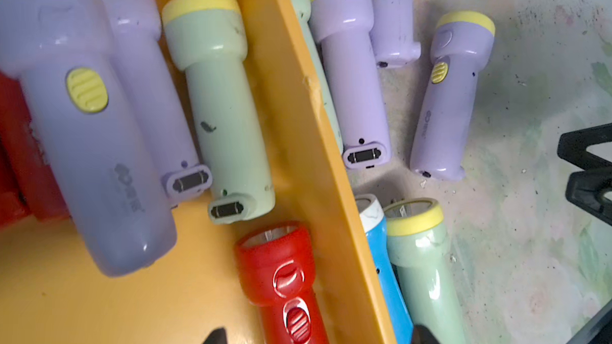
**How far to the side of the end effector does the red flashlight seen at (290,296) lie, in inches? Digits only. Positive means right.**
-0.6

**From the tips of the fingers, how far forward along the approach axis is the red flashlight seen at (290,296), in inches? Digits only.**
2.6

